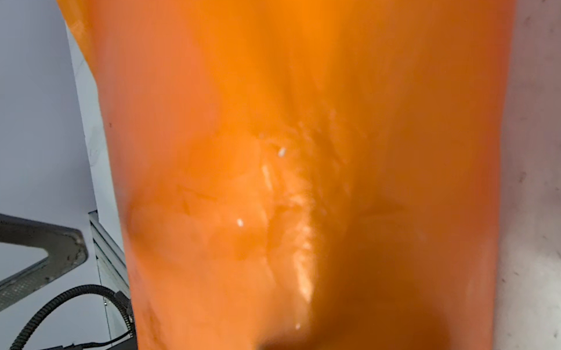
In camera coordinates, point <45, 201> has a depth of 674 mm.
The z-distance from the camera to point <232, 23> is 72 mm.
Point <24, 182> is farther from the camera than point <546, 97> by 558 mm.
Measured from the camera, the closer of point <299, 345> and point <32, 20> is point <299, 345>.
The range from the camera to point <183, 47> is 86 mm.
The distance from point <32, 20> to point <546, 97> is 662 mm.
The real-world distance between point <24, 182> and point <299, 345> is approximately 675 mm.
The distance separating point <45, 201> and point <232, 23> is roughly 687 mm.
